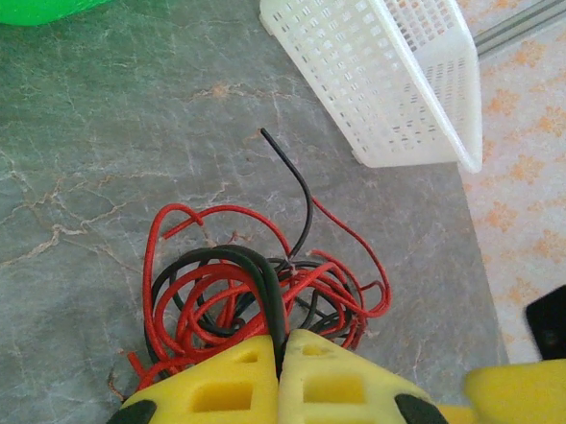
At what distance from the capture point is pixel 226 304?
0.682 ft

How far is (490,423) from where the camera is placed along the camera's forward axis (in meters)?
0.121

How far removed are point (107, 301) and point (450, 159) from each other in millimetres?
284

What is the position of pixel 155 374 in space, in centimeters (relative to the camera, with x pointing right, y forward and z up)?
(-5.8, 16.9, -7.4)

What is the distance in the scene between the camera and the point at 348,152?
0.391 metres

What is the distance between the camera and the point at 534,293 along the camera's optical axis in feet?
2.102

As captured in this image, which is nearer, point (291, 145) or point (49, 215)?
point (49, 215)

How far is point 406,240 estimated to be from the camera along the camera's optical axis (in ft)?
1.424

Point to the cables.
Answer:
[230,254]

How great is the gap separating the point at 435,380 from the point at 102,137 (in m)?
0.384

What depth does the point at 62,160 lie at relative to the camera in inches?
6.92

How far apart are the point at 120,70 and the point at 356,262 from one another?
24.0 centimetres

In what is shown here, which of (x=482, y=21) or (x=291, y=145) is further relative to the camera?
(x=482, y=21)

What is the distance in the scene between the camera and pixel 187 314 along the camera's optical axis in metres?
0.166

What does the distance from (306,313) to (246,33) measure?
232 mm

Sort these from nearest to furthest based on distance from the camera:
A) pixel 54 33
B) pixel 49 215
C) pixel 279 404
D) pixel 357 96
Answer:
pixel 279 404, pixel 49 215, pixel 54 33, pixel 357 96

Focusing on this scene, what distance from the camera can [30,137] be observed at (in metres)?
0.168

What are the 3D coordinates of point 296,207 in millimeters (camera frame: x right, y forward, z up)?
(11, 298, 3)
